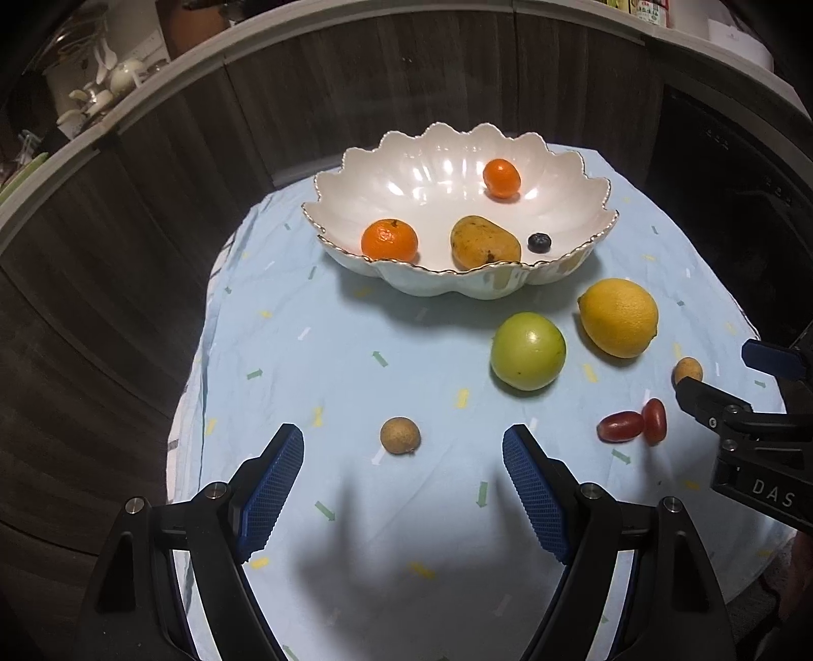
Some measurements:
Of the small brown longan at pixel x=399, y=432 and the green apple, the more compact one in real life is the small brown longan.
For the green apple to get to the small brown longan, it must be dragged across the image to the left.
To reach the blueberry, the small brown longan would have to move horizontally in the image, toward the right.
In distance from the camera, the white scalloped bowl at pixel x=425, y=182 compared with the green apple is farther.
